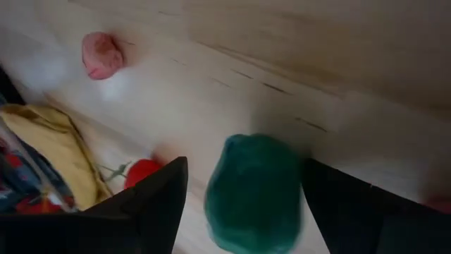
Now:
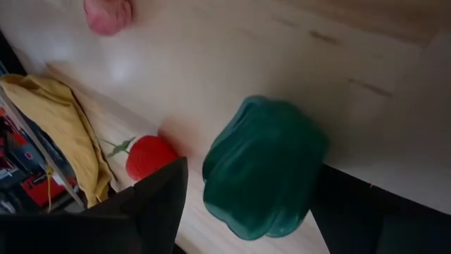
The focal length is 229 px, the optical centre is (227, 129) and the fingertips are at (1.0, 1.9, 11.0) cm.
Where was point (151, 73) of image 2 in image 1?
[142, 107]
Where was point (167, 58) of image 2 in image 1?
[154, 96]
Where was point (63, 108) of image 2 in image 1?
[62, 135]
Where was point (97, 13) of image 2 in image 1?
[94, 65]
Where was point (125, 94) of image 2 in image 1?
[119, 122]
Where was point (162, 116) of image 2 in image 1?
[154, 141]
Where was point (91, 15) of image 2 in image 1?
[90, 67]
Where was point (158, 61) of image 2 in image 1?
[147, 97]
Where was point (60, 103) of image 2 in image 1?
[59, 130]
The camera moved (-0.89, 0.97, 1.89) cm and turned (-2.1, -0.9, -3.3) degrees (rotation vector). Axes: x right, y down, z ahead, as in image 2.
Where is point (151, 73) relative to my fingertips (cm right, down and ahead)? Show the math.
In image 1: (142, 107)
Lens distortion: small
With the camera's turn undone = (142, 107) rotated by (2.1, 0.9, 3.3) degrees = (147, 94)
Parallax in y = 94 - 73 = 21 px
Pixels from centre = 94 - 129 = -35 px
Depth = (focal length × move down - pixels from centre × move ahead) / parallax = (229 × 0.97 - (-35) × 1.89) / 21 = (222.13 - (-66.15)) / 21 = 288.28 / 21 = 13.7 cm
Right of the camera = (x - centre x) × depth / focal length = (151 - 227) × 13.7 / 229 = -4.5 cm
Down from the camera = (y - centre y) × depth / focal length = (73 - 129) × 13.7 / 229 = -3.4 cm
Offset = (right, down, depth) - fingertips = (-4.5, -3.4, 13.7) - (1.0, 1.9, 11.0) = (-5.5, -5.3, 2.7) cm
Between the fingers? no
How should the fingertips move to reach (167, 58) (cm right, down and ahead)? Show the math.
In image 1: (154, 96)
Lens distortion: small
With the camera's turn undone = (154, 96) rotated by (2.1, 0.9, 3.3) degrees = (160, 84)
Parallax in y = 84 - 58 = 26 px
Pixels from centre = 84 - 129 = -45 px
Depth = (focal length × move down - pixels from centre × move ahead) / parallax = (229 × 0.97 - (-45) × 1.89) / 26 = (222.13 - (-85.05)) / 26 = 307.18 / 26 = 11.8 cm
Right of the camera = (x - centre x) × depth / focal length = (167 - 227) × 11.8 / 229 = -3.1 cm
Down from the camera = (y - centre y) × depth / focal length = (58 - 129) × 11.8 / 229 = -3.7 cm
Offset = (right, down, depth) - fingertips = (-3.1, -3.7, 11.8) - (1.0, 1.9, 11.0) = (-4.1, -5.6, 0.8) cm
Between the fingers? no
